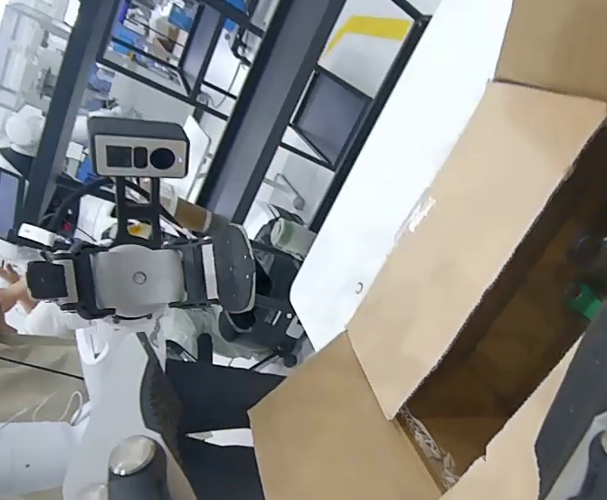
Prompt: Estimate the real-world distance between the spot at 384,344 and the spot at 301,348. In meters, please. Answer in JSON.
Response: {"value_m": 1.524}

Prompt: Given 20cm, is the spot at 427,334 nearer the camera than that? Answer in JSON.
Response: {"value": false}

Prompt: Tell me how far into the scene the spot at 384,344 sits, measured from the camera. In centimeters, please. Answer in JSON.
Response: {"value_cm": 32.1}

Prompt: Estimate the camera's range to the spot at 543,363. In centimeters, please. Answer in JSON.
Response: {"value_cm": 36.9}

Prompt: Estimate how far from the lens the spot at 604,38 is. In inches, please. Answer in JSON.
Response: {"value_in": 8.8}

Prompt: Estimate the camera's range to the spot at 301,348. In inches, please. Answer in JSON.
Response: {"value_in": 70.9}

